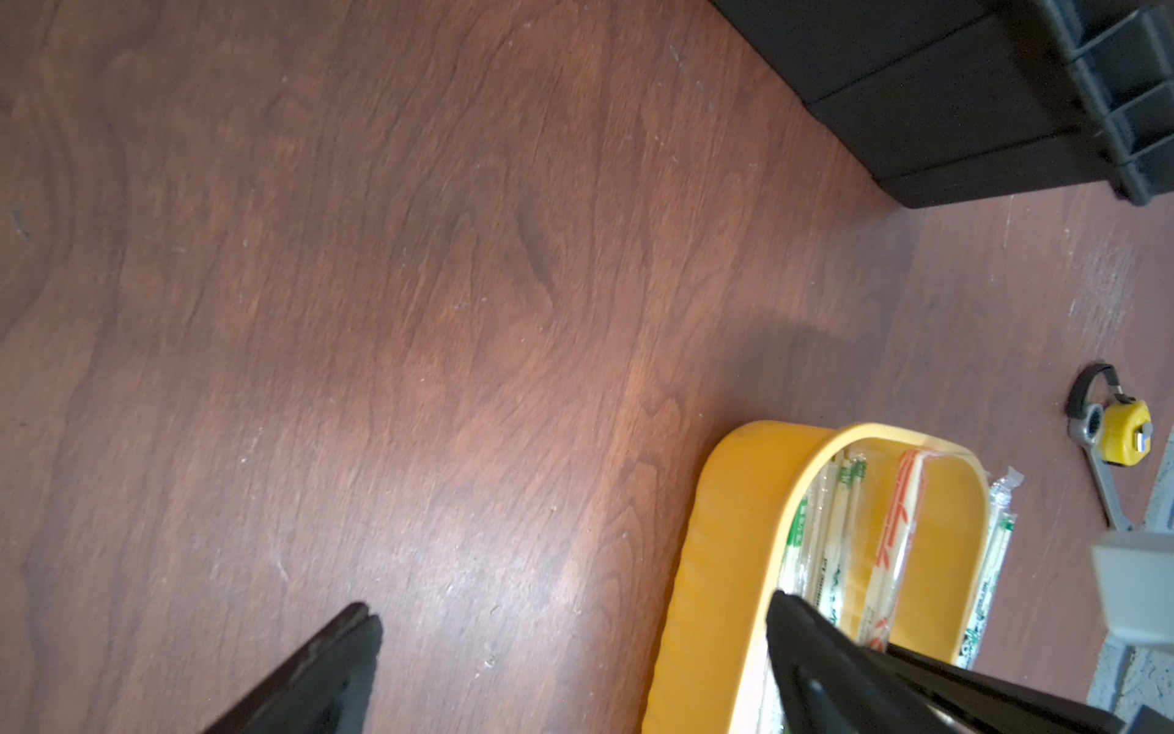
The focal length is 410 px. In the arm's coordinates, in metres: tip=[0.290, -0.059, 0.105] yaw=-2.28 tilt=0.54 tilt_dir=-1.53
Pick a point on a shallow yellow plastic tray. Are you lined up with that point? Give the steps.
Shallow yellow plastic tray: at (764, 465)
Spot straight below the gripper: (494, 473)
Gap right in the picture: about 0.118 m
Gap up in the picture: about 0.000 m
Picture right, in the arm's axes = (cos(yaw), sin(yaw)) = (cos(-2.28), sin(-2.28)) = (-0.651, -0.759)
Picture up, in the arm's axes = (-sin(yaw), cos(yaw)) = (0.759, -0.651)
Move = gap right * picture right + gap up * picture up = 0.118 * (-0.651, -0.759) + 0.000 * (0.759, -0.651) = (-0.077, -0.090) m
Goal = tip + move = (0.290, -0.059) + (-0.077, -0.090) = (0.213, -0.149) m
Length of the move = sqrt((-0.077)^2 + (-0.090)^2) = 0.118 m
Lined up (within 0.02 m)? 0.118 >= 0.02, so no
